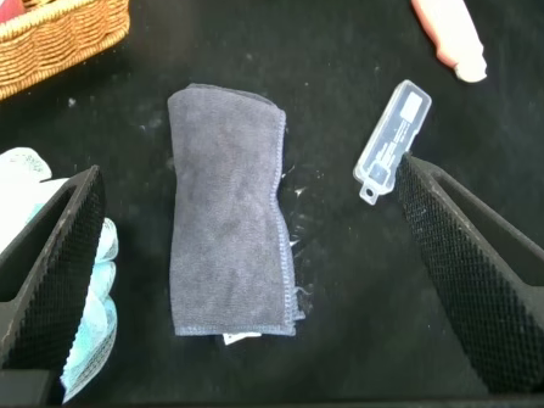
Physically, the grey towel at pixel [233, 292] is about 17.2 cm in length.
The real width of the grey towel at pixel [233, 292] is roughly 7.7 cm.
